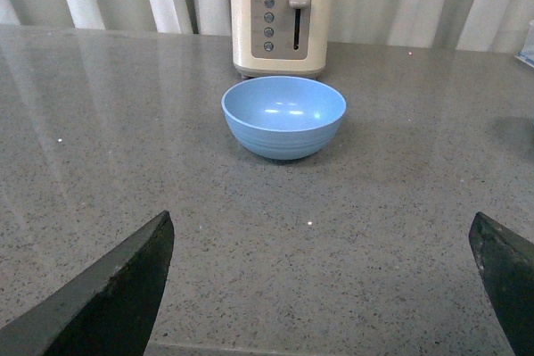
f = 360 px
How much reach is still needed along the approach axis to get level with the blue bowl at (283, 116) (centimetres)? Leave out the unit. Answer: 33.2
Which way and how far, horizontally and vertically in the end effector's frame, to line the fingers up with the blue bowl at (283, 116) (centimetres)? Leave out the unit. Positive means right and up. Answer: -1.0, -11.8
